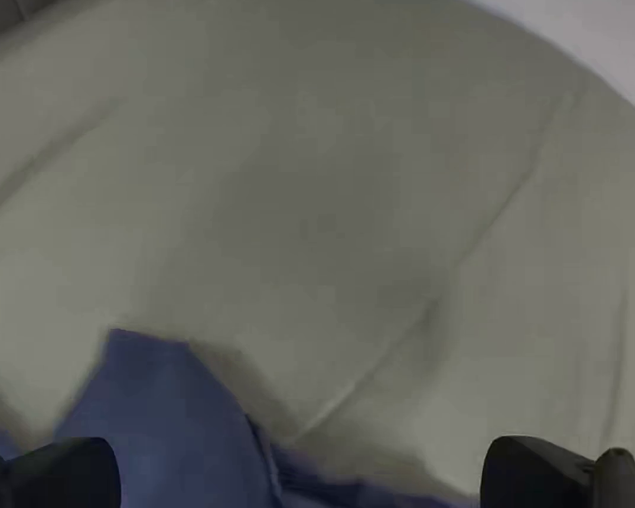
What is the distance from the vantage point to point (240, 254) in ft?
0.503

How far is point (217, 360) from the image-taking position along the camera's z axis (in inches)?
5.07

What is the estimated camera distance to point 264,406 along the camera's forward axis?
0.123m

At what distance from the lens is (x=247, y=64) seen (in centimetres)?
22.9

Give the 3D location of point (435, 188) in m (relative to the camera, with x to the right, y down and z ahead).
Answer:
(0.071, -0.040, 0.193)

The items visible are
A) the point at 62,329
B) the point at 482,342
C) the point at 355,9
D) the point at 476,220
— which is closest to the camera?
the point at 62,329

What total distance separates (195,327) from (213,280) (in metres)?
0.023

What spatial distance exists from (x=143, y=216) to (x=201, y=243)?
1.43 inches

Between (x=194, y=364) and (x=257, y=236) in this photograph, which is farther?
(x=257, y=236)

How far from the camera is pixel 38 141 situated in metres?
0.172

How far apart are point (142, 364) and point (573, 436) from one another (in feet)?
0.745

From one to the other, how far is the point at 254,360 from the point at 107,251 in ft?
0.295

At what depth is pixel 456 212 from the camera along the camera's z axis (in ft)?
0.615

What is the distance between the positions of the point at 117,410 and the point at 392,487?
0.119 meters

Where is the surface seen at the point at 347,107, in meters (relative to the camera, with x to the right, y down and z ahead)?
(0.021, -0.100, 0.217)

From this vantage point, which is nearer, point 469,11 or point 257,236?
point 257,236

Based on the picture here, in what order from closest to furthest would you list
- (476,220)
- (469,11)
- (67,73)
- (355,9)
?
(476,220), (67,73), (355,9), (469,11)

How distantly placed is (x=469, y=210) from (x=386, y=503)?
0.163 m

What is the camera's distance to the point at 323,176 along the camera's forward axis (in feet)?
0.601

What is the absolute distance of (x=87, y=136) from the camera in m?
0.177

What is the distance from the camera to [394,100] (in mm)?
231

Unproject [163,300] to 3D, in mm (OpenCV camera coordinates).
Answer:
(-68, 20, 137)

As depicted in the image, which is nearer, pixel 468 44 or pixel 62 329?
pixel 62 329
